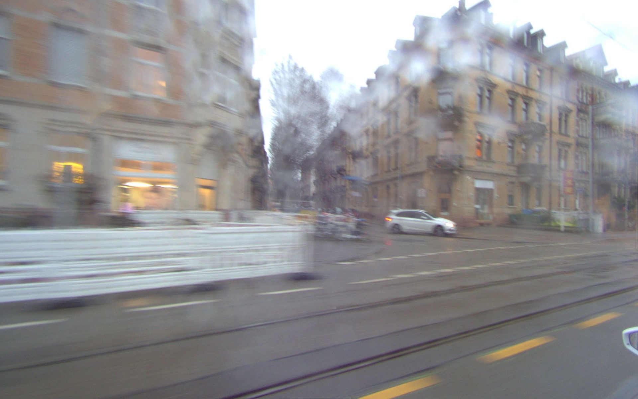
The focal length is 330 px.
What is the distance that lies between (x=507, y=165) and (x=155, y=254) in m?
30.5

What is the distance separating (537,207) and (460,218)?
10033mm

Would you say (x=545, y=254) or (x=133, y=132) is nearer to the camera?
(x=545, y=254)

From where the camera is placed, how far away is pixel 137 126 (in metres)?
14.4

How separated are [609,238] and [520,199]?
12.0 meters

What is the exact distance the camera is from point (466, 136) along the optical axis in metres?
25.8

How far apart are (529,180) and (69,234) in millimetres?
34580

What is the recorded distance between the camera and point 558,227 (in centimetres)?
2317

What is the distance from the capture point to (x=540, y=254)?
11269 mm

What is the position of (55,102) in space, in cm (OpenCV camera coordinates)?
(-1047, -376, 1289)

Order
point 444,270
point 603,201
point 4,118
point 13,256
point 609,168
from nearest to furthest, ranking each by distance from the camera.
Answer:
point 13,256, point 444,270, point 4,118, point 609,168, point 603,201

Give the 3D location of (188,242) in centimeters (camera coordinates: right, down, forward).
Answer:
(-265, 77, 651)

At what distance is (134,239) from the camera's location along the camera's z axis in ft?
18.1

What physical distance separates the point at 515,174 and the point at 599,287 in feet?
86.2

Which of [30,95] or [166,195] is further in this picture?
[30,95]

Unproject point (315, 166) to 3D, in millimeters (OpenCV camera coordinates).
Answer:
(-334, -1782, 17059)

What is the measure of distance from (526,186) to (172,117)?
30523 millimetres

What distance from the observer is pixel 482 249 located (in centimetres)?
1280

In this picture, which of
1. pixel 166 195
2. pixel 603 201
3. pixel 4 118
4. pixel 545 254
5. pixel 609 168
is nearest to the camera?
pixel 166 195

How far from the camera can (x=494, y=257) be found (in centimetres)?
1041

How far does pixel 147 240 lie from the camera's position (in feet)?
18.4

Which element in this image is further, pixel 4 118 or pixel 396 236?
pixel 396 236

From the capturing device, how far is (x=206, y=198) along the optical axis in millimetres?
7479
